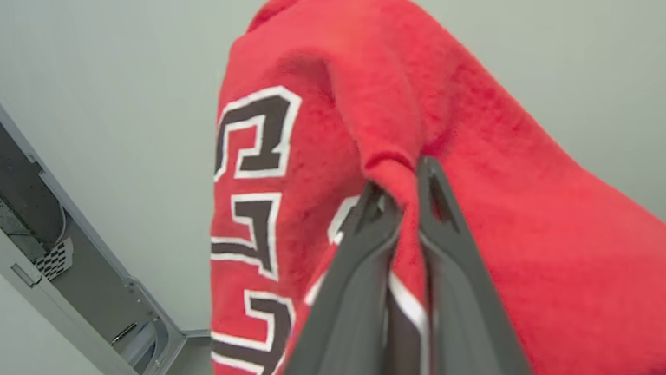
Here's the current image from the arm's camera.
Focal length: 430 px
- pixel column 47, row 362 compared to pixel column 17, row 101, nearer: pixel column 47, row 362
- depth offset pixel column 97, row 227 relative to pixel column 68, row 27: 22.3 centimetres
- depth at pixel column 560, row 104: 44.1 centimetres
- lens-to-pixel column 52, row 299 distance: 54.9 centimetres
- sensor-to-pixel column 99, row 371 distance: 59.2 centimetres
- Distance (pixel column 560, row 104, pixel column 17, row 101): 72.0 centimetres
